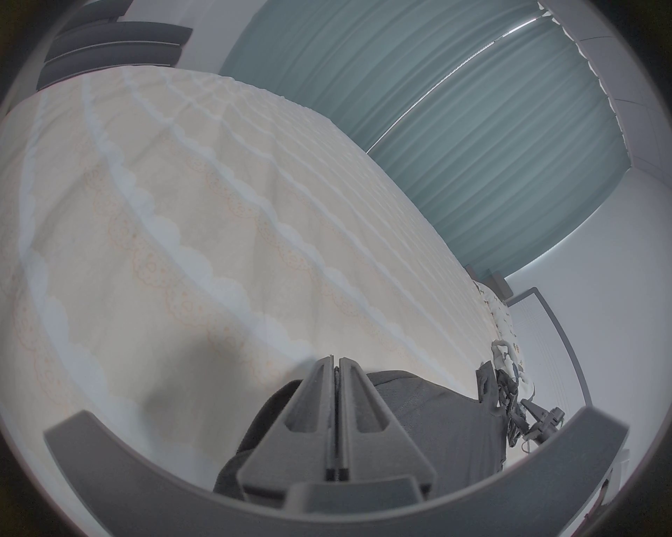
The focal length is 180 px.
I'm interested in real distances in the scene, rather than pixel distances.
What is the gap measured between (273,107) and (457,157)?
1.245 m

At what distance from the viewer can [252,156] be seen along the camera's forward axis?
0.175m

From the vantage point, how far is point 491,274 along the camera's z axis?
143.1 centimetres

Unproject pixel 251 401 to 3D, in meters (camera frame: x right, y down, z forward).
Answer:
(-0.040, 0.064, 0.071)

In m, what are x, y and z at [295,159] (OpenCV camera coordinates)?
(-0.059, -0.161, 0.241)

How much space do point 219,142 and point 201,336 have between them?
0.642 ft

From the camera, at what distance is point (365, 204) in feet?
1.080

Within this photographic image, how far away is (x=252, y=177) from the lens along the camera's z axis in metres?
0.155

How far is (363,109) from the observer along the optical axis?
987mm

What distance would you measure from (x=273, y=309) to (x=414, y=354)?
15.9 cm

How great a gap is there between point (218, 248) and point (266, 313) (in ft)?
0.165

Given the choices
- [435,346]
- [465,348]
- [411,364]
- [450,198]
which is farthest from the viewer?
[450,198]

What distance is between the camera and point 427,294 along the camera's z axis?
0.982ft

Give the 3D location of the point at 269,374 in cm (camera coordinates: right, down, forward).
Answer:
(-3.5, 5.6, 8.4)

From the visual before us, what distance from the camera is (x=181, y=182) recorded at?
0.330 feet

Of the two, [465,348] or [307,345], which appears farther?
[465,348]

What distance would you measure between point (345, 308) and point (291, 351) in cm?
6.1

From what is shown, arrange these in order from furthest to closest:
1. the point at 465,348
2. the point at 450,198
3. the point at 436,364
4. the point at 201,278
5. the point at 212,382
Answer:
the point at 450,198 → the point at 465,348 → the point at 436,364 → the point at 201,278 → the point at 212,382

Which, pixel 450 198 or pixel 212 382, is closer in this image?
pixel 212 382

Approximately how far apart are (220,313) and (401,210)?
573 mm

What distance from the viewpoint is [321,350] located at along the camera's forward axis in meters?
0.112

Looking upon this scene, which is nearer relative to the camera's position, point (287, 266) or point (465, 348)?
point (287, 266)

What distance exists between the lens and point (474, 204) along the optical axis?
1.132 metres
